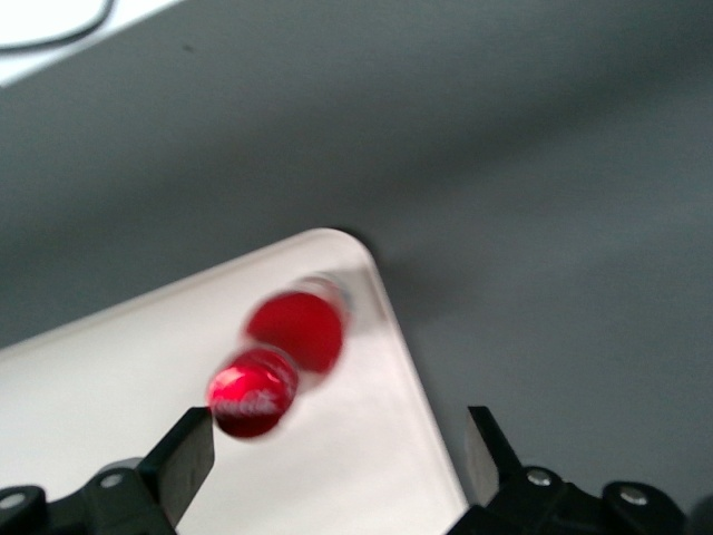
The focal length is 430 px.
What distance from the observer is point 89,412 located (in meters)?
0.320

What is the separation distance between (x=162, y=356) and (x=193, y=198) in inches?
4.68

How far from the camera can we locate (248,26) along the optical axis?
304 mm

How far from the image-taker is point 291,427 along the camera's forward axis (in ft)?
1.055

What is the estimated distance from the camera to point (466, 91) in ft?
1.014

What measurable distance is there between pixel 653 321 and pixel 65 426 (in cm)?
45.1

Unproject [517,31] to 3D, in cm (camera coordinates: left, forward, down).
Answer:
(-11.2, 30.6, -17.0)

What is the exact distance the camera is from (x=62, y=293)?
31.6cm

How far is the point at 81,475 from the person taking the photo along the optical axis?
32.3 centimetres

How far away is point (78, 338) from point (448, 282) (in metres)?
0.278

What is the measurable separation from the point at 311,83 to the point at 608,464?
0.365 m

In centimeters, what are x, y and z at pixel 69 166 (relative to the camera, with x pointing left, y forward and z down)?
(21.3, 30.9, -7.4)

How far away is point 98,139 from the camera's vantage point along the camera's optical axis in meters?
0.308

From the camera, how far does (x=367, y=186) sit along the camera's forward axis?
313 millimetres

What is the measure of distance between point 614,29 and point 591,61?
0.028 m

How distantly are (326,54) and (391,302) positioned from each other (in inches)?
7.30

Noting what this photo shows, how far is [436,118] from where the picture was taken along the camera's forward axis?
12.21 inches

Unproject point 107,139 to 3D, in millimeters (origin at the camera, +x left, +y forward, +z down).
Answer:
(184, 308, -93)
